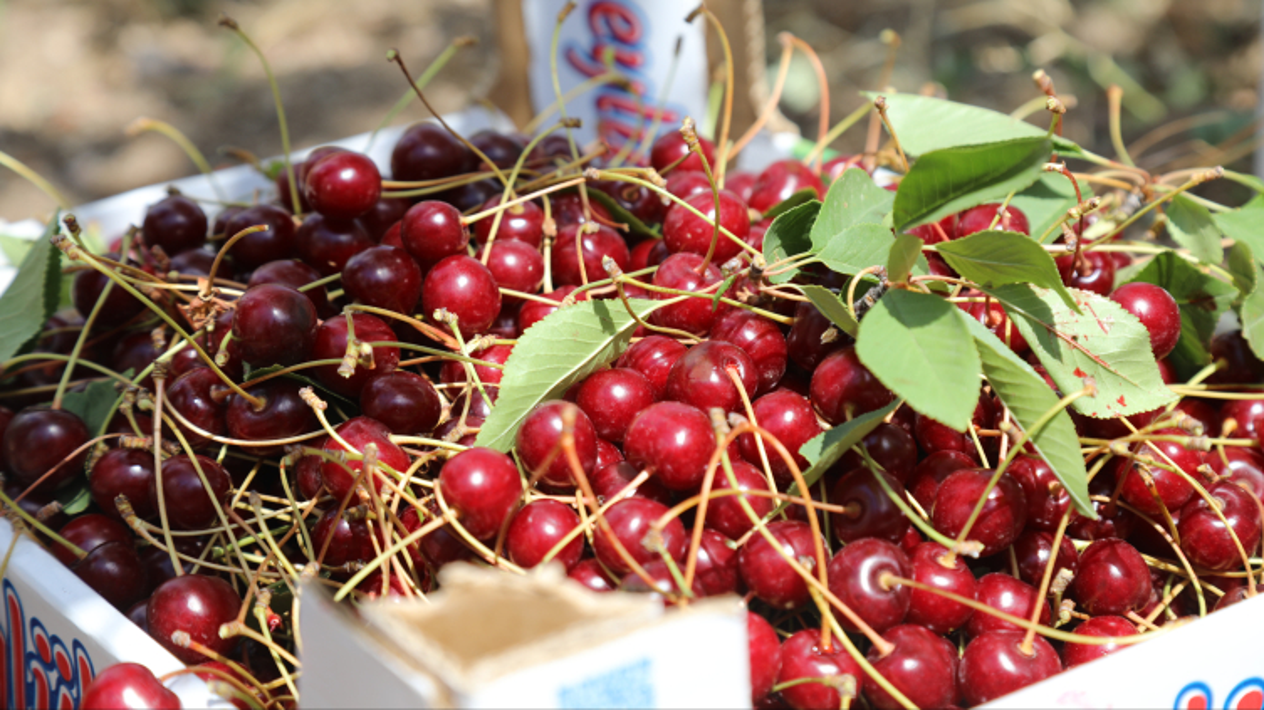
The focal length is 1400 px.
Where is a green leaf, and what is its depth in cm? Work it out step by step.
Pixel: (955, 125)
Endpoints: (865, 94), (1078, 146)
Apparent size = √((1078 - 865)² + (146 - 94)²) = 219 px
Physical size ≈ 6.7 cm
Distance = focal length × physical size / apparent size = 1400 × 6.7 / 219 = 42.8 cm
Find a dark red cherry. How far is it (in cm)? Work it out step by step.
Pixel: (992, 512)
Endpoints: (935, 495), (1026, 521)
Apparent size = √((1026 - 935)² + (521 - 495)²) = 95 px
Physical size ≈ 2.2 cm
Distance = focal length × physical size / apparent size = 1400 × 2.2 / 95 = 32.4 cm
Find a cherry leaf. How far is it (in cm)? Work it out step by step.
Pixel: (1088, 348)
Endpoints: (1002, 286), (1165, 403)
Apparent size = √((1165 - 1002)² + (403 - 286)²) = 201 px
Physical size ≈ 5.0 cm
Distance = focal length × physical size / apparent size = 1400 × 5.0 / 201 = 34.8 cm
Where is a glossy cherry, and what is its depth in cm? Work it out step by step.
Pixel: (193, 615)
Endpoints: (148, 618), (240, 606)
Apparent size = √((240 - 148)² + (618 - 606)²) = 93 px
Physical size ≈ 2.3 cm
Distance = focal length × physical size / apparent size = 1400 × 2.3 / 93 = 34.6 cm
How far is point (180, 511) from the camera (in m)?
0.367
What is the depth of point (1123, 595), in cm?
33.6
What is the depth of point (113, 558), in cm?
37.1
